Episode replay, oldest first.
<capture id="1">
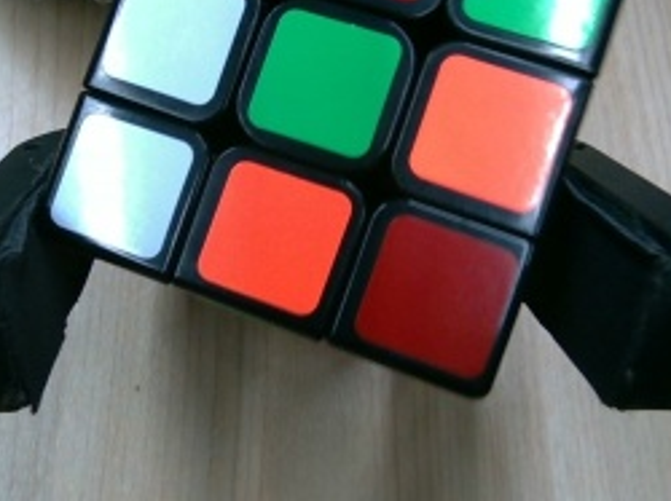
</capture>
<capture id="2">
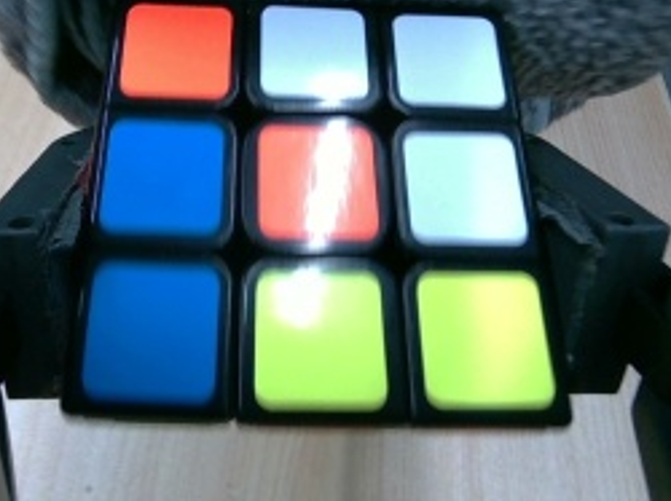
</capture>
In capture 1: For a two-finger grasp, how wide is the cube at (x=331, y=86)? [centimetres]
1.6 cm
